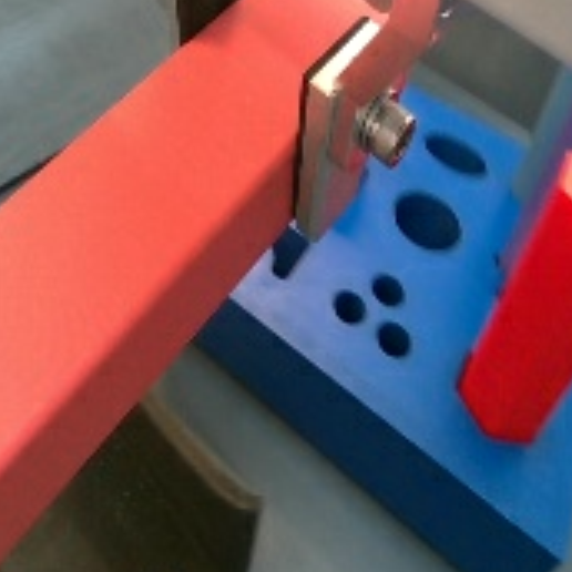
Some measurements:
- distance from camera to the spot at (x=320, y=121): 0.118 meters
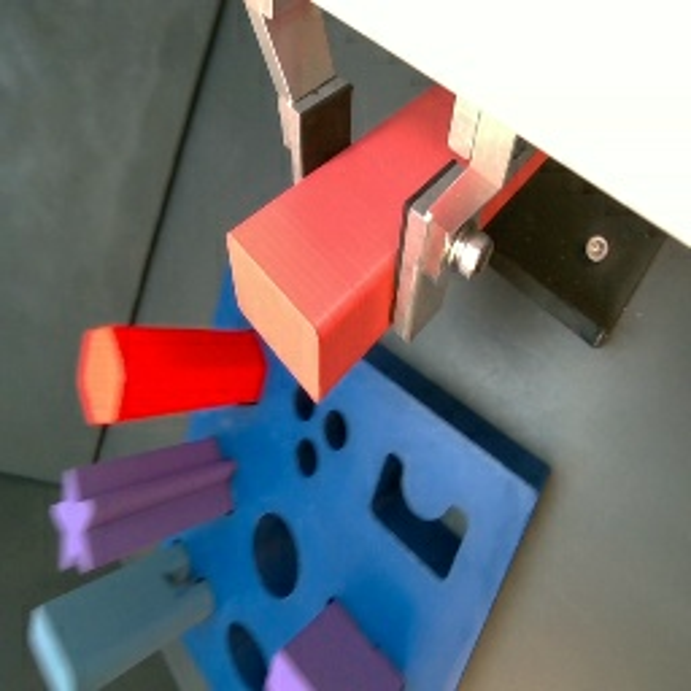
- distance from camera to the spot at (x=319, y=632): 0.234 meters
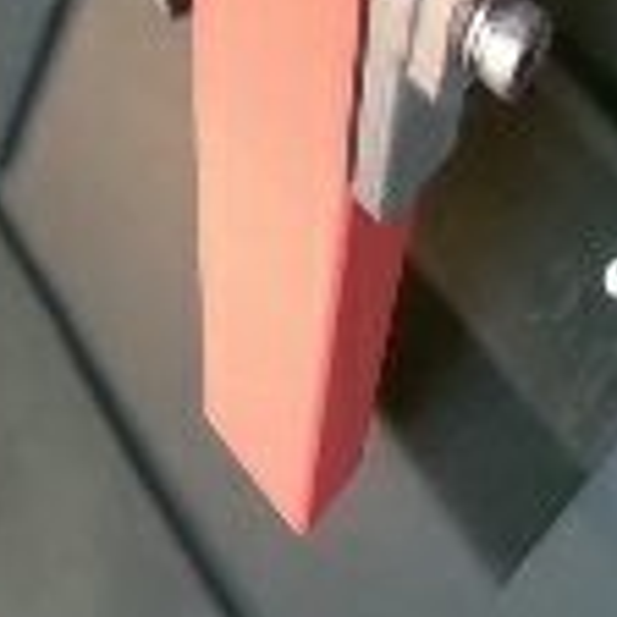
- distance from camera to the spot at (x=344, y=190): 0.145 meters
